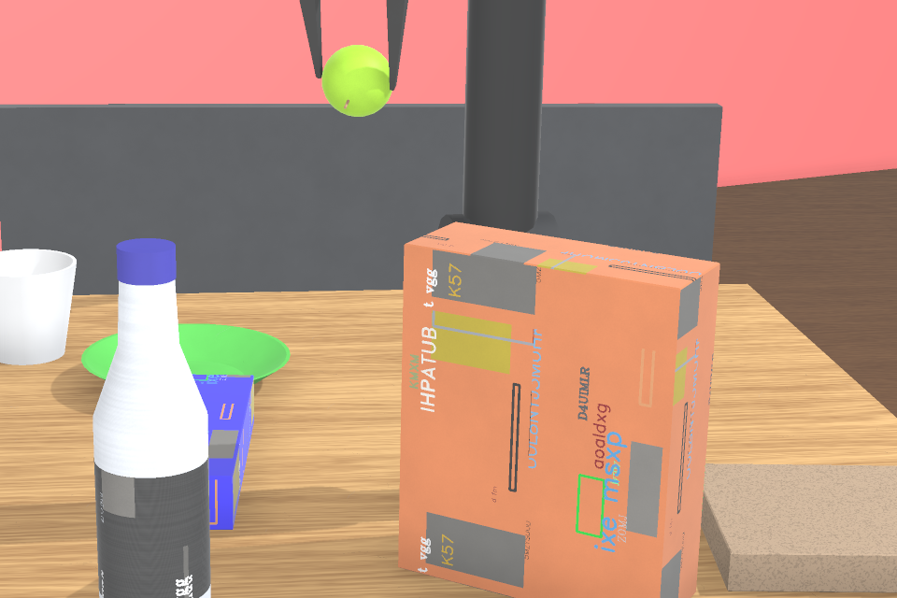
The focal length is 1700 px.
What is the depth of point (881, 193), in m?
5.293
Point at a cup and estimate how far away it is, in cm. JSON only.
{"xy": [35, 305], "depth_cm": 137.0}
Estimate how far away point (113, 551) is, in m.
0.896
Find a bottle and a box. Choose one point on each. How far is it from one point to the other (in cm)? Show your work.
Bottle: pixel (150, 443), depth ≈ 87.4 cm
Box: pixel (553, 414), depth ≈ 96.8 cm
Difference in the image plane ≈ 21.2 cm
Depth difference = 96.8 - 87.4 = 9.4 cm
Distance = sqrt(difference in the image plane^2 + depth difference^2) = sqrt(21.2^2 + 9.4^2) = 23.2 cm
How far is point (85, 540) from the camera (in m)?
1.073
